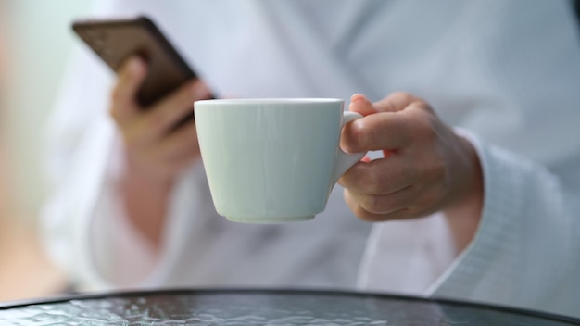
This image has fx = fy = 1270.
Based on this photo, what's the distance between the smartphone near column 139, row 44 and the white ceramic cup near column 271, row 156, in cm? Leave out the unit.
32.8
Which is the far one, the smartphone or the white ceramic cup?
smartphone
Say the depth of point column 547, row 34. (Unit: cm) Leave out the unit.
102.4
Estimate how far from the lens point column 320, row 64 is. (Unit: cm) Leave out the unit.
106.6
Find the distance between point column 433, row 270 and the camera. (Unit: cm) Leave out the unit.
93.6
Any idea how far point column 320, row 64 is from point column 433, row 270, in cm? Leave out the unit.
22.2
